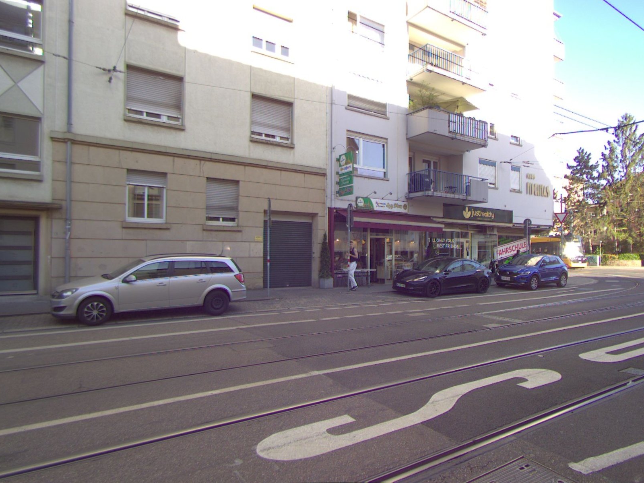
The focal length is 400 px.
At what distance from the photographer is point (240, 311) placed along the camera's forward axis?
1039 cm

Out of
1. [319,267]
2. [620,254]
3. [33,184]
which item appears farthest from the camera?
[620,254]

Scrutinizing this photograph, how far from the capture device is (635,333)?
6.90 m

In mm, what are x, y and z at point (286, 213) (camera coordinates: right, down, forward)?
(-1402, -1090, 16155)

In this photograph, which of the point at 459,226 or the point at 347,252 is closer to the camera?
the point at 347,252

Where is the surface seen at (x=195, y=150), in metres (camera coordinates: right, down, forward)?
(-4.35, -3.00, 13.92)

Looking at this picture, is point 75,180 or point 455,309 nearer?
point 455,309

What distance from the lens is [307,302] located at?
39.5 ft

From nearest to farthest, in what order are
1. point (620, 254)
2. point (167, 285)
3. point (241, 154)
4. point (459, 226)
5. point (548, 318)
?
point (548, 318) → point (167, 285) → point (241, 154) → point (459, 226) → point (620, 254)

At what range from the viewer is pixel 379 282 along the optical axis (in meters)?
17.4

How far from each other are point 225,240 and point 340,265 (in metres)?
5.53

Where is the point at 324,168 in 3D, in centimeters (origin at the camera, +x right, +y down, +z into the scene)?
(13, -295, 1673)

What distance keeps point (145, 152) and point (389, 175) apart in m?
10.4

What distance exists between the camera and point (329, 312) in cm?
988

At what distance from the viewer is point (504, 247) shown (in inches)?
999

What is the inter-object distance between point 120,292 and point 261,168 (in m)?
7.36

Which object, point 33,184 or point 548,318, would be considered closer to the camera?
point 548,318

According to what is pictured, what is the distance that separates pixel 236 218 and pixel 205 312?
16.8ft

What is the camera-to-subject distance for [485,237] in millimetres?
24768

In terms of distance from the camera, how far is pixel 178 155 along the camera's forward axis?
13.8 meters

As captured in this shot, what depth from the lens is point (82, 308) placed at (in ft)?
29.3

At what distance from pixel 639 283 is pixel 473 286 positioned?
815 centimetres

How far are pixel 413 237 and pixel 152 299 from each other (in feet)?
45.5
